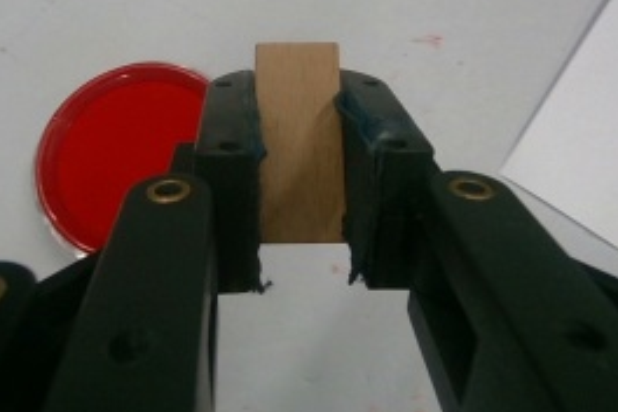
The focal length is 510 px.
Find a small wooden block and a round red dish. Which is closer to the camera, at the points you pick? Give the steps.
Small wooden block: at (303, 193), depth ~ 10.1 cm
Round red dish: at (120, 125), depth ~ 18.6 cm
Compare the depths: 10.1 < 18.6
Answer: small wooden block
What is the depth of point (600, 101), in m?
0.196
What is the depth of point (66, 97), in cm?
20.5
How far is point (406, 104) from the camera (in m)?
0.198
